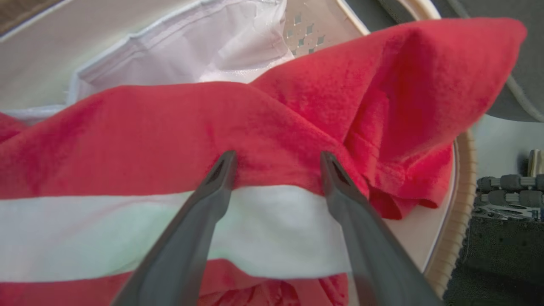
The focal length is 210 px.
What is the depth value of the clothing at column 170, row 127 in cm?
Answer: 10.7
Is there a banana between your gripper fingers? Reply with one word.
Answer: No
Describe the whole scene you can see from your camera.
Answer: A red fabric item with a broad white stripe lies draped over a pale basket or bin, with some white fabric behind it. Your two dark gripper fingers reach in from the bottom of the view. Some dark mechanical parts are visible at the right edge.
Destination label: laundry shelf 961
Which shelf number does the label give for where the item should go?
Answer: Shelf 961
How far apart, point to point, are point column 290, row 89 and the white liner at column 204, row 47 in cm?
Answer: 9.6
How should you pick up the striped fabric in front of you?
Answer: Pinch a fold and lift gently.
